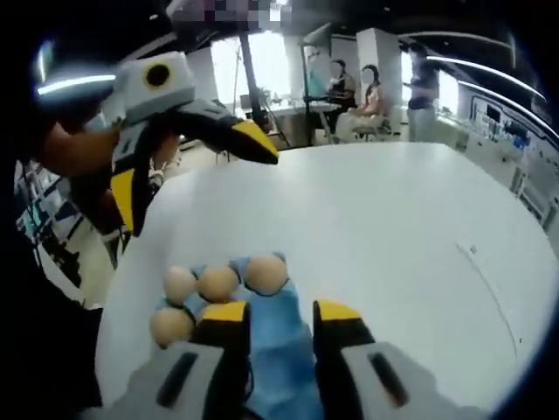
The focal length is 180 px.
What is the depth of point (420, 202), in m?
0.271
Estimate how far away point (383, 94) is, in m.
1.539
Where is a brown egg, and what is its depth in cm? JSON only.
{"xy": [218, 283], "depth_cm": 14.6}
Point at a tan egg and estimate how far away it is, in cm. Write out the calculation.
Pixel: (266, 271)
Opposite edges: (266, 255), (266, 295)
Size in pixels = 295 − 255 = 40 px
Physical size ≈ 3.6 cm
Depth = focal length × physical size / size in pixels = 180 × 3.6 / 40 = 16.2 cm
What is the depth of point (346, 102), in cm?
179.1
